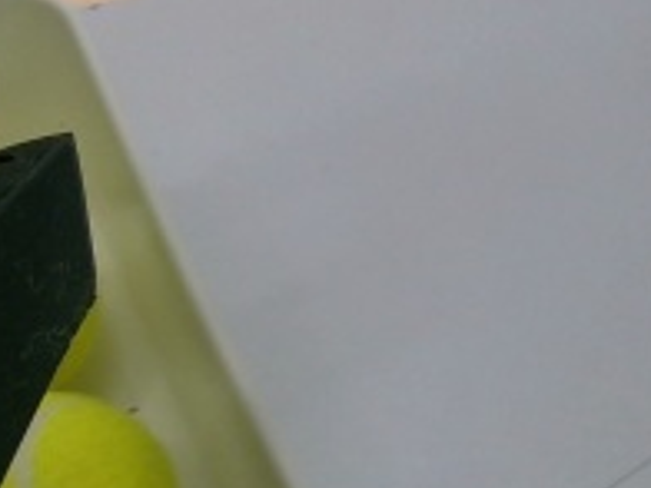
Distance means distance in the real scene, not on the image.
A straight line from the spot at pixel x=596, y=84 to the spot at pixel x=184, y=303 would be 271mm long.
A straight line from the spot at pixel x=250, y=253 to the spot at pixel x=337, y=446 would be 81mm long.
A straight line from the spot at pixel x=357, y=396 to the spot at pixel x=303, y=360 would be 22mm long.
